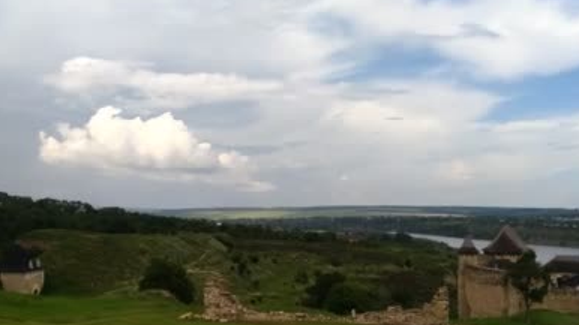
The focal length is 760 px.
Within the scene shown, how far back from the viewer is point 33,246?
3011 inches

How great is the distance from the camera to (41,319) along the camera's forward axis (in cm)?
3007

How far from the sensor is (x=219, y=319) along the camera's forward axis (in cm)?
2792

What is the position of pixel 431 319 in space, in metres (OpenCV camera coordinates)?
(5.65, 6.28, 29.92)

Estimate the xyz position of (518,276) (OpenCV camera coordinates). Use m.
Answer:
(12.77, 6.38, 42.08)

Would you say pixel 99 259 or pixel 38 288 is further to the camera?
pixel 99 259

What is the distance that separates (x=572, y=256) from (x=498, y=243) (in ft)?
39.7

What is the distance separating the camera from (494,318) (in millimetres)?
43949

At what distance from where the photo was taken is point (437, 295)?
1198 inches

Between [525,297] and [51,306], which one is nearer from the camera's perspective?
[51,306]

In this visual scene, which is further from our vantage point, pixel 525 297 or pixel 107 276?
pixel 107 276

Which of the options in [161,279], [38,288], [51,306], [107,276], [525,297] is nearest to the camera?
[51,306]

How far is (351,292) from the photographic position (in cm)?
5460

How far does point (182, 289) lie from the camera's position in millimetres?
51012

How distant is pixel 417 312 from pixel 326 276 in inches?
1297

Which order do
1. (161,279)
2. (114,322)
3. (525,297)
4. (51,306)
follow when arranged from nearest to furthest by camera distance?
(114,322)
(51,306)
(525,297)
(161,279)

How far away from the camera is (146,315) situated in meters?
29.4

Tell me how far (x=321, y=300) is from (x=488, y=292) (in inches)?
640

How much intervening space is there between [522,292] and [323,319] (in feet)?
62.6

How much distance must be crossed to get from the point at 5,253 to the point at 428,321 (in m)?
42.0

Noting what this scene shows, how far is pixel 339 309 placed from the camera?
174ft

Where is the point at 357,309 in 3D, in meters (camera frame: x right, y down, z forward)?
(4.81, 10.37, 52.94)

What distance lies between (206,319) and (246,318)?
1572 millimetres
